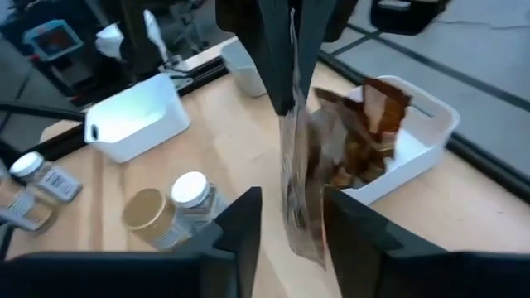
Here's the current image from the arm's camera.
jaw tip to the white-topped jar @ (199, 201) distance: 234 mm
